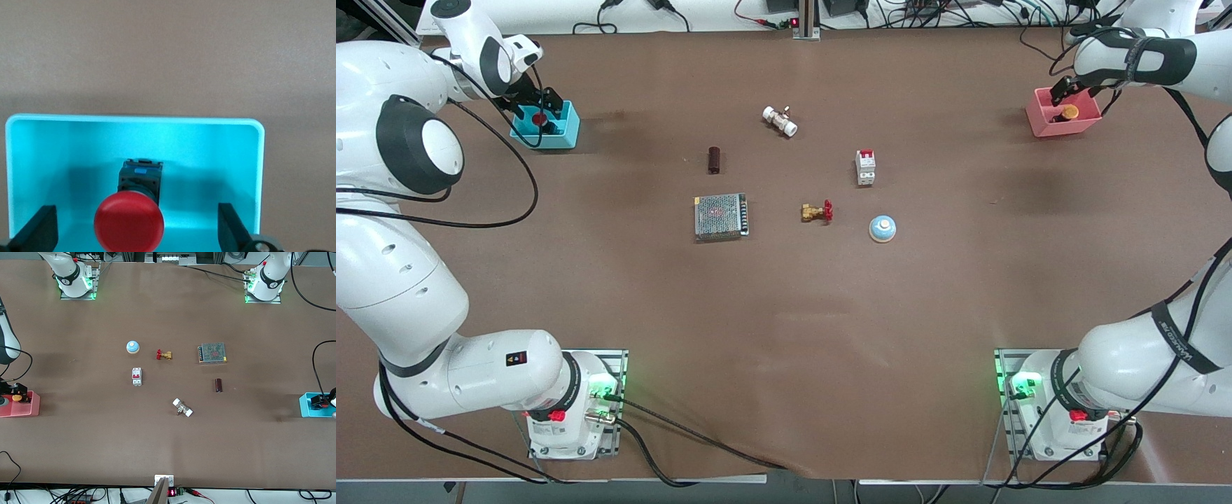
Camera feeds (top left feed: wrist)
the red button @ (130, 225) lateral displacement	0.4 cm left
